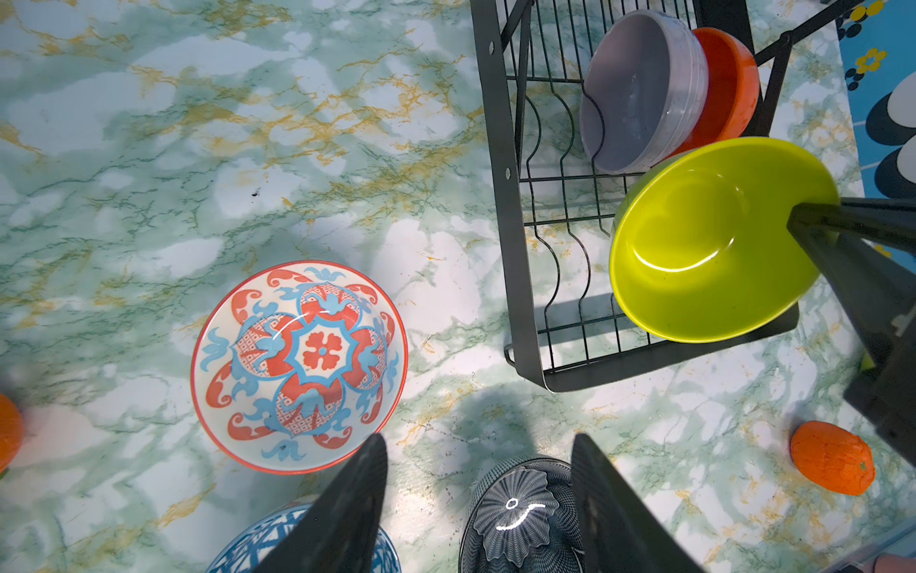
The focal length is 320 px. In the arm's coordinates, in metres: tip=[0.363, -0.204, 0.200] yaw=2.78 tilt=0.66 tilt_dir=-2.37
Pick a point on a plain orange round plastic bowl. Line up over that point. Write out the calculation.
Plain orange round plastic bowl: at (728, 83)
Going straight down, the gripper lands at: (404, 362)
Gap right in the picture: about 0.240 m
Gap up in the picture: about 0.210 m
Picture right, in the arm's axes = (cos(yaw), sin(yaw)) = (cos(2.78), sin(2.78)) = (-0.935, 0.354)
Picture up, in the arm's axes = (-sin(yaw), cos(yaw)) = (-0.354, -0.935)
Move = gap right * picture right + gap up * picture up = 0.240 * (-0.935, 0.354) + 0.210 * (-0.354, -0.935) = (-0.299, -0.111) m
New position = tip + move = (0.363, -0.204) + (-0.299, -0.111) = (0.064, -0.315) m
Distance to move = sqrt((-0.299)^2 + (-0.111)^2) = 0.319 m
Lined up before moving (within 0.02 m)? 0.319 >= 0.02, so no
